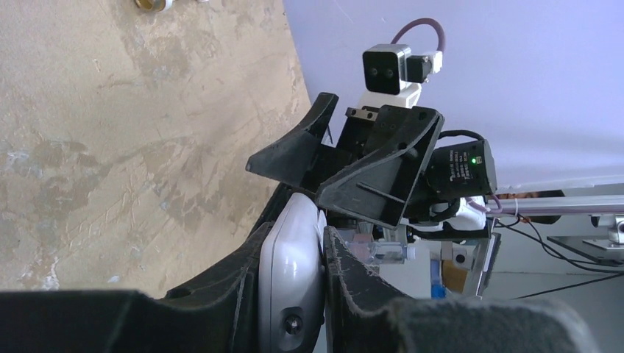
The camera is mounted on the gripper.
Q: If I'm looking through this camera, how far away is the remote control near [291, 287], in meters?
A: Around 0.090 m
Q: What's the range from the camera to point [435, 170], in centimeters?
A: Around 32.0 cm
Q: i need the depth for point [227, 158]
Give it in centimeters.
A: Around 39.7 cm
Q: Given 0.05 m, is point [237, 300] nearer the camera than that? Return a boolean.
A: False
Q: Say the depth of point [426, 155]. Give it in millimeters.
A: Around 251 mm
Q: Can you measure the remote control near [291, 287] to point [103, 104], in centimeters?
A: Around 24.4 cm
